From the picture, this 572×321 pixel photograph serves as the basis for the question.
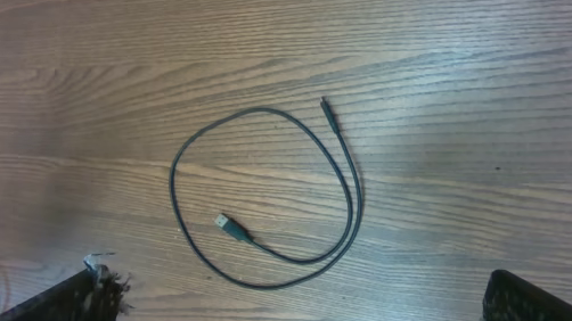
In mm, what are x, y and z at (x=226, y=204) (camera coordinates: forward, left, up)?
(439, 69, -51)

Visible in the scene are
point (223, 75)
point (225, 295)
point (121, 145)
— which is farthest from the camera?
point (121, 145)

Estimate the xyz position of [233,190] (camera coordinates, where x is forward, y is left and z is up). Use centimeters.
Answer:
(43.3, 6.0, -3.5)

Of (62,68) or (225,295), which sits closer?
(225,295)

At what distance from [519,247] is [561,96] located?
0.458ft

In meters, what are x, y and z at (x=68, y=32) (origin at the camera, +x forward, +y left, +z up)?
(0.501, 0.288, 0.171)

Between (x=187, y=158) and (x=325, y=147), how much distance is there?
0.568 ft

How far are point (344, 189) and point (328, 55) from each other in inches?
5.48

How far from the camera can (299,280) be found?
0.413 m

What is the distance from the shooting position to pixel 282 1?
1.267 feet

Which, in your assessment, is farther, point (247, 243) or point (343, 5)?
point (247, 243)

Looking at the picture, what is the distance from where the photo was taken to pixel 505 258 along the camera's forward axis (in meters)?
0.332

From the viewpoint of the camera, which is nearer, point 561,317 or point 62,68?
point 561,317

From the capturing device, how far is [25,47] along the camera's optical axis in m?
0.534

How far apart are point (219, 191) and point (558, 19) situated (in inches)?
14.77

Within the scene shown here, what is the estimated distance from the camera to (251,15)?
0.401 metres

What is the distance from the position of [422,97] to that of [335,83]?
0.284 feet

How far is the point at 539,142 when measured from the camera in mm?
311

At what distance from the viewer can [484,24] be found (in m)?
0.317

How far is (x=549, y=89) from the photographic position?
0.304m

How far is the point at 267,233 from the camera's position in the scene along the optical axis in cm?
42.3

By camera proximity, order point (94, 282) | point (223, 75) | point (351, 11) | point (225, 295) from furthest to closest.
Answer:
point (225, 295)
point (223, 75)
point (351, 11)
point (94, 282)

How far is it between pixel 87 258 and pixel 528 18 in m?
0.599
